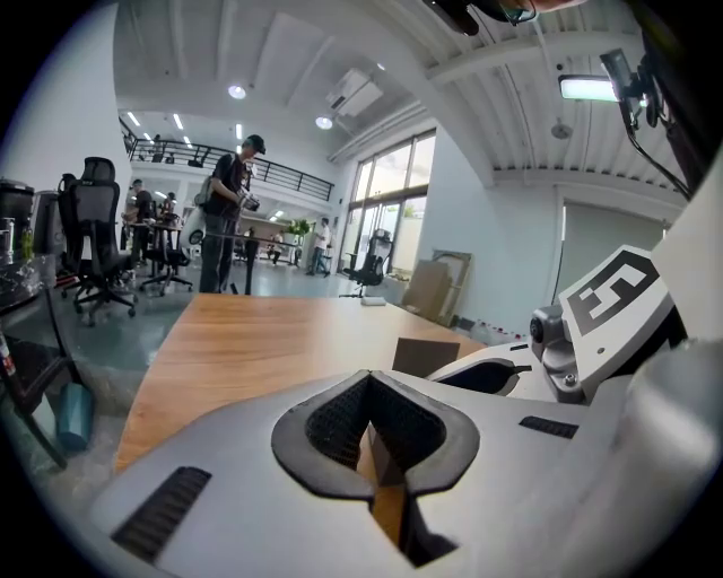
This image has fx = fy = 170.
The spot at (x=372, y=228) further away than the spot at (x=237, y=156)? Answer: yes
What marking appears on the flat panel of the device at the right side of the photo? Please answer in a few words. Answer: A black-and-white square marker pattern
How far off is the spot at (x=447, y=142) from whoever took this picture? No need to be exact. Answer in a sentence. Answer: The spot at (x=447, y=142) is at a depth of 2.6 meters.
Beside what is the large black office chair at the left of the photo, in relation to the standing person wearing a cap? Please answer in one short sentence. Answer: The chair is to the left of the standing person, near other dark office furniture.
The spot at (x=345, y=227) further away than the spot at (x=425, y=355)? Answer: yes
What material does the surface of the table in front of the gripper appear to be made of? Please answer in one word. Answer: Wood
